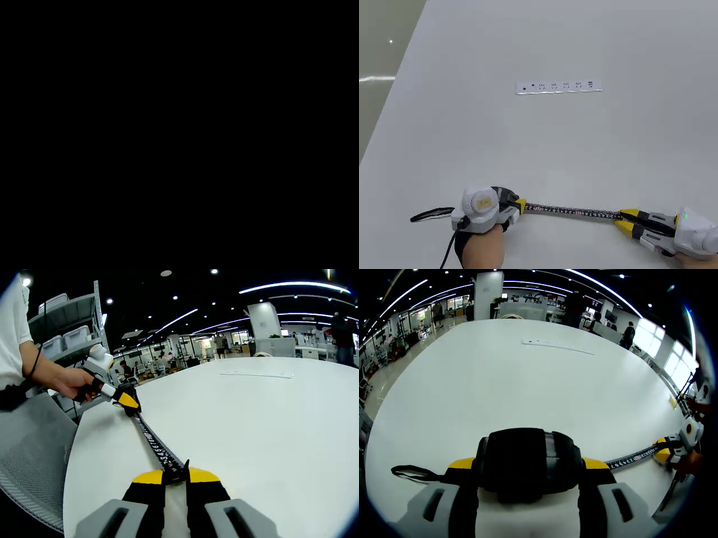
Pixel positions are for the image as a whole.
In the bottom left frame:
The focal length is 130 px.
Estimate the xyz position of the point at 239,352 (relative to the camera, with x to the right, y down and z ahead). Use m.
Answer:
(2.593, -2.201, 5.079)

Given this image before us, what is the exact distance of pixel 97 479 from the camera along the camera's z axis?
0.443ft

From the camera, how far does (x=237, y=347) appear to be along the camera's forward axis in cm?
504.8

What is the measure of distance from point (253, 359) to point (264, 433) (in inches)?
33.17

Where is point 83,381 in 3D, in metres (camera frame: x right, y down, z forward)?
(-0.232, -0.055, 0.258)

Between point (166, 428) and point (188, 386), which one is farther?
point (188, 386)

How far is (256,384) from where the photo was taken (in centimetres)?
32.4

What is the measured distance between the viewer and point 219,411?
0.241 meters

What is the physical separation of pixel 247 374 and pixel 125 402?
421mm

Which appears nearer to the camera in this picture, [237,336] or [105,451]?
[105,451]

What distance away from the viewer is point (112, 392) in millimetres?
290

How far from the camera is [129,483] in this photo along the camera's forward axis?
0.417ft

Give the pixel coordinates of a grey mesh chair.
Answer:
[18, 459]

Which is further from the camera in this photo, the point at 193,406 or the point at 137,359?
the point at 137,359

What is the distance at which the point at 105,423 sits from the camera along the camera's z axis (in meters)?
0.333

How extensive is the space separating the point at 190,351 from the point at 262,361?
17.103 ft

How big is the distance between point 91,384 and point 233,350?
601.7 centimetres

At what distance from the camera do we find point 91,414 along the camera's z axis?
0.478 meters
